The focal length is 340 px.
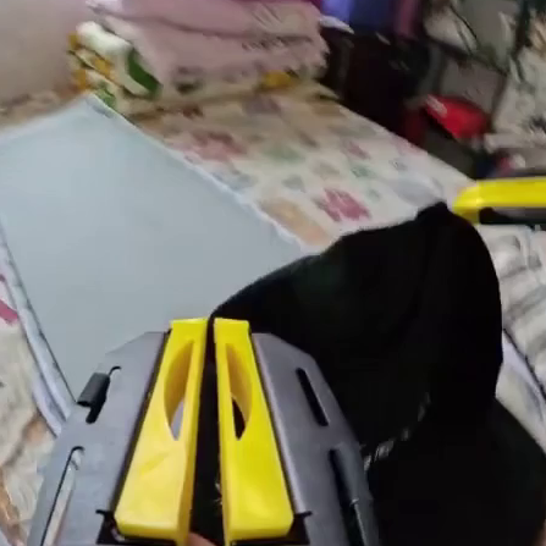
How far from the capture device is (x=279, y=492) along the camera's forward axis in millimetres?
63

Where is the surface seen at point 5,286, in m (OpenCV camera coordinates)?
(-0.462, 0.012, 0.477)

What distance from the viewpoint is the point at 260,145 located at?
1.003 m

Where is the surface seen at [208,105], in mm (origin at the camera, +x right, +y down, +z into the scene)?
(-215, -618, 1173)

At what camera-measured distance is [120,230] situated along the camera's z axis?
614 mm

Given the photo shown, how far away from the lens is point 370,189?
3.070ft

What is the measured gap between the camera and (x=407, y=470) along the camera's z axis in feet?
1.275

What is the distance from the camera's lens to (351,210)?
0.835m

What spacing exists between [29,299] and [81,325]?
0.379 ft

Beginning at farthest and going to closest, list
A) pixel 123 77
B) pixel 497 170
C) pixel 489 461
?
1. pixel 497 170
2. pixel 123 77
3. pixel 489 461

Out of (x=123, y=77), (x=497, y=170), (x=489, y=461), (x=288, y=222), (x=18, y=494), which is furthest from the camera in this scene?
(x=497, y=170)

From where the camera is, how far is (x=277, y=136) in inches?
42.40

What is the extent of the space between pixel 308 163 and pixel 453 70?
1754 millimetres

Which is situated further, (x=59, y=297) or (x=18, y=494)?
(x=59, y=297)

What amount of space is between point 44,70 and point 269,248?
1.466 m

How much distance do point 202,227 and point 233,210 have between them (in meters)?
0.095

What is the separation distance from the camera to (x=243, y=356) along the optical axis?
0.100 m

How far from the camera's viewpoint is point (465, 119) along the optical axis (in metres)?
1.653

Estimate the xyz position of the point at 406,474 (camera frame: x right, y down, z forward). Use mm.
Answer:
(185, 253, 386)

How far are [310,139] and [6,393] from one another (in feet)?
3.547

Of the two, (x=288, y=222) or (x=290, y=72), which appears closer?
(x=288, y=222)

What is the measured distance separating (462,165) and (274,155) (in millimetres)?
1377

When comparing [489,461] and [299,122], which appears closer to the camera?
[489,461]
